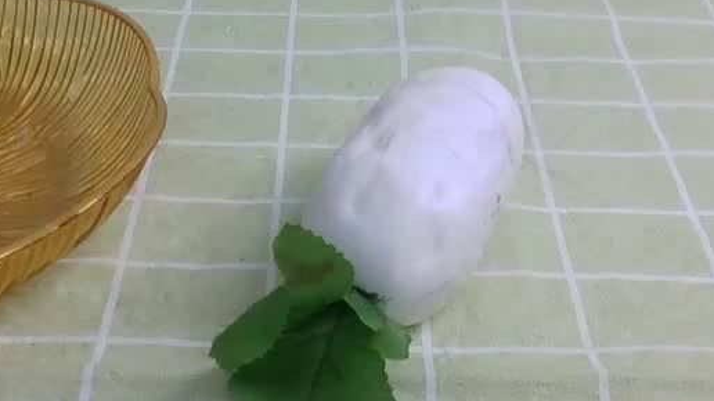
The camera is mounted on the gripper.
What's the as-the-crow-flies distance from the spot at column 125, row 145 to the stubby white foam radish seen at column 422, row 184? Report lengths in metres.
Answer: Going straight from the spot at column 125, row 145 to the stubby white foam radish seen at column 422, row 184 covers 0.109 metres.
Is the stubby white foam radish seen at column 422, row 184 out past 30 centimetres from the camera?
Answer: yes
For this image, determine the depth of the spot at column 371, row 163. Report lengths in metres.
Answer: The camera sees the spot at column 371, row 163 at a depth of 0.359 metres.
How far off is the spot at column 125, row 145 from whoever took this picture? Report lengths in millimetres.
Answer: Measured from the camera, the spot at column 125, row 145 is 409 millimetres away.
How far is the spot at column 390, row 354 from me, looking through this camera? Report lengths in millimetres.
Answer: The camera sees the spot at column 390, row 354 at a depth of 338 millimetres.
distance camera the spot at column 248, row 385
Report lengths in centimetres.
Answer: Looking through the camera, the spot at column 248, row 385 is about 34.4 centimetres away.
